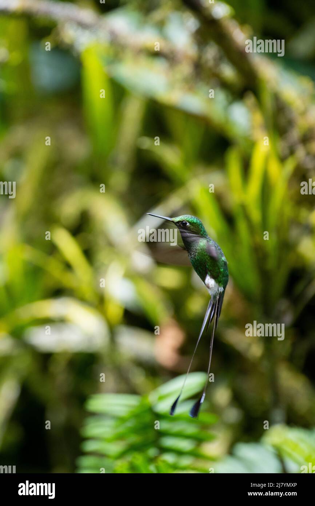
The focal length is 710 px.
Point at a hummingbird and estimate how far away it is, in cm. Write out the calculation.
Location: (210, 277)
Opposite edges: (196, 416), (198, 218)
Size in the image = √((198 − 196)² + (416 − 218)²) = 198 px
True size ≈ 9.8 cm
Depth = focal length × true size / size in the image = 710 × 9.8 / 198 = 35.1 cm
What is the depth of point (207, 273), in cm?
35.7
